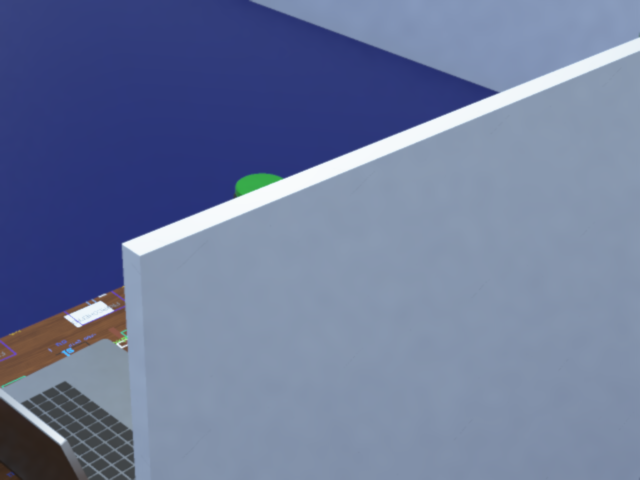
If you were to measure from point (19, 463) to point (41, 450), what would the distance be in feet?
0.493

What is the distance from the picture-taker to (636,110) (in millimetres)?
1182

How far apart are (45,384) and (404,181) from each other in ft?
2.445

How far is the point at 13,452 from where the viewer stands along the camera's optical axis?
131.8 centimetres

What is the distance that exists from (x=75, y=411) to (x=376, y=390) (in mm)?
564

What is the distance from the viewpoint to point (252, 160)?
3.865 meters

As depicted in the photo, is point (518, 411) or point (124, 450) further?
point (124, 450)

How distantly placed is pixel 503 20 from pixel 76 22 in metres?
1.764

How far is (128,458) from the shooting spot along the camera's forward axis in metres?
1.411

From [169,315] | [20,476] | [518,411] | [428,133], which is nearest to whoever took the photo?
[169,315]

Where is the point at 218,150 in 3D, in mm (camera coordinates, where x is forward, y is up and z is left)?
(3920, 293, 332)

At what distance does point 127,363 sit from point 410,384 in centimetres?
59.3

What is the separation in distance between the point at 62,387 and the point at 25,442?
0.292m

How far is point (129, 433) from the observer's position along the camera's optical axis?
57.09 inches

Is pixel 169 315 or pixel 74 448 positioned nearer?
pixel 169 315

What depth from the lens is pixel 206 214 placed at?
836mm

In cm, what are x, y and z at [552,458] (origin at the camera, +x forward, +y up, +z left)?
(136.6, -24.9, -26.5)

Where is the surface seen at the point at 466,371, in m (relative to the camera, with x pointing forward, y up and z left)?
(1.148, -0.126, -0.141)

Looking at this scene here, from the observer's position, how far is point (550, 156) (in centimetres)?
110.1

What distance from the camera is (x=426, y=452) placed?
3.792 feet

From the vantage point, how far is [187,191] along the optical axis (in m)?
3.668

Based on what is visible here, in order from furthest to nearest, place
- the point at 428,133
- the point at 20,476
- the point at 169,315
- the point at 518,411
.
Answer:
the point at 20,476
the point at 518,411
the point at 428,133
the point at 169,315
